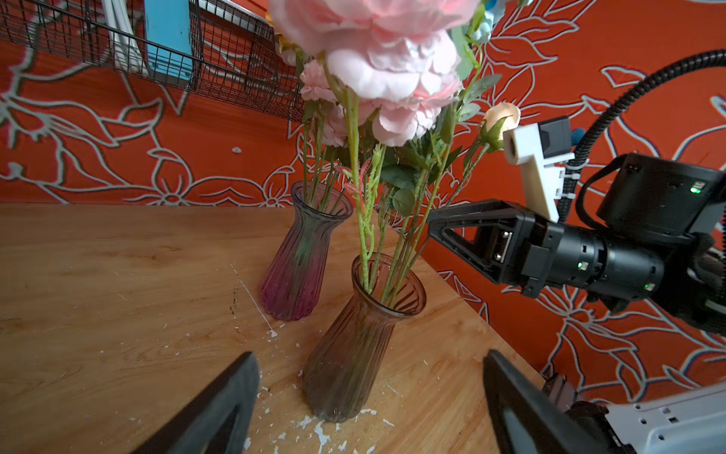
Question: Is the vase at (291, 286) less than 27 inches from where the fingers end?
Answer: Yes.

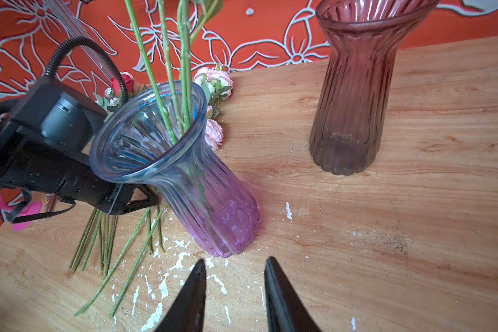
Question: Is the rose stem at (133, 271) less than 30 inches from where the fingers end?
Answer: Yes.

